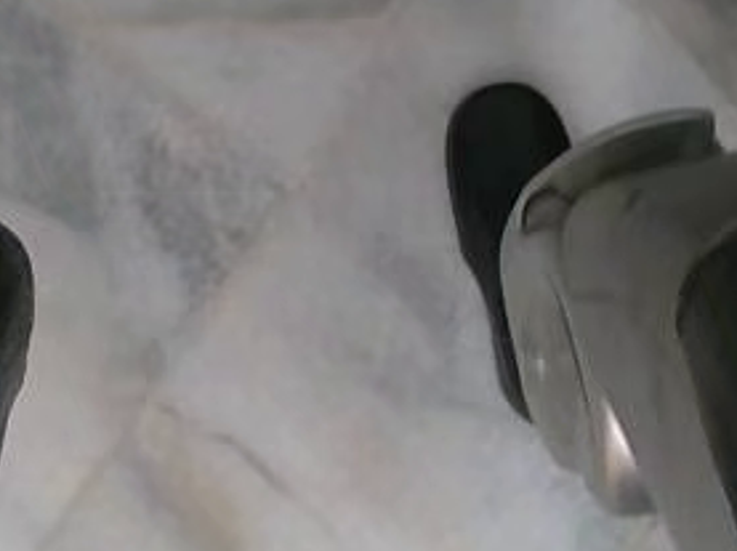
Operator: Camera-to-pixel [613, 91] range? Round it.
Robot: 0.59 m.
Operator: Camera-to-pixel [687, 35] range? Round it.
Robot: 0.59 m.
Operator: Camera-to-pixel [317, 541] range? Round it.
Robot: 0.64 m.
